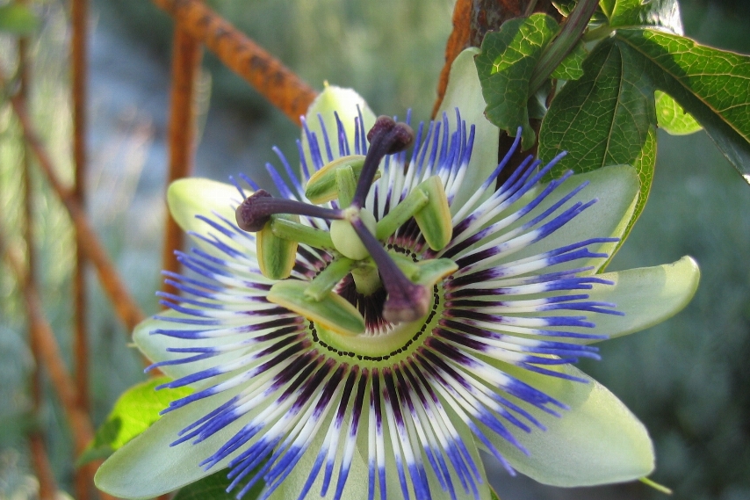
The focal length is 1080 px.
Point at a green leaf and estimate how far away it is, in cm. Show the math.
Pixel: (604, 118)
Edges: (608, 40), (622, 239)
Apparent size = sqrt((622 - 608)^2 + (239 - 40)^2) = 199 px
Actual size ≈ 2.7 cm
Distance from the camera = focal length * actual size / apparent size = 1080 * 2.7 / 199 = 14.7 cm
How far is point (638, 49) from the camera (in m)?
0.147
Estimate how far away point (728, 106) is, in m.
0.146
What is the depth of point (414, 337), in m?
0.168
